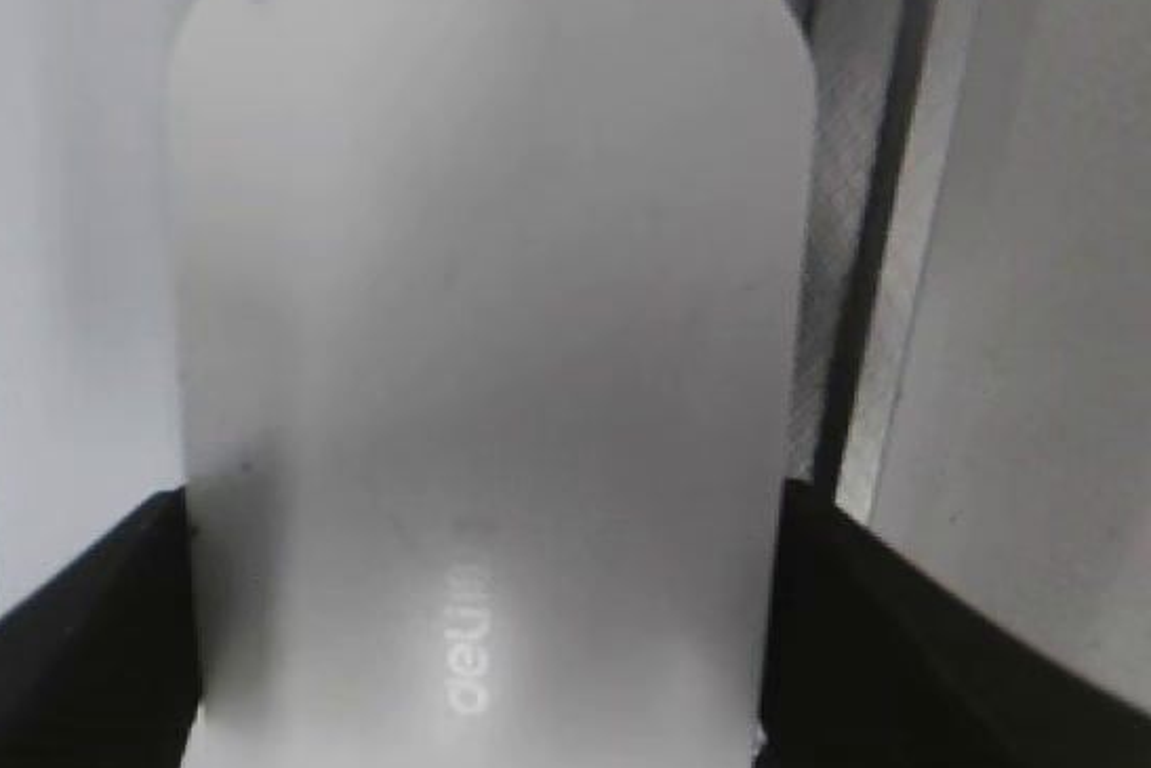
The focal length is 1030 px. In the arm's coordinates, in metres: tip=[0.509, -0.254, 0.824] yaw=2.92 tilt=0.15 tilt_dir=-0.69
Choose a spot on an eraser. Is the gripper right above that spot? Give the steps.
Eraser: pixel (478, 335)
Spot straight below the gripper: (472, 552)
Error right in the image ≈ 0.001 m
Error up in the image ≈ 0.031 m
Image right, in the arm's axes = (cos(yaw), sin(yaw)) = (cos(2.92), sin(2.92)) = (-0.976, 0.220)
Image up, in the arm's axes = (-sin(yaw), cos(yaw)) = (-0.220, -0.976)
Move = error right × image right + error up × image up = 0.001 × (-0.976, 0.220) + 0.031 × (-0.220, -0.976) = (-0.008, -0.030) m
Goal = tip + move = (0.509, -0.254) + (-0.008, -0.030) = (0.501, -0.284) m
Distance to move = √((-0.008)² + (-0.030)²) = 0.031 m
Lined up (within 0.02 m)? 0.031 ≥ 0.02, so no
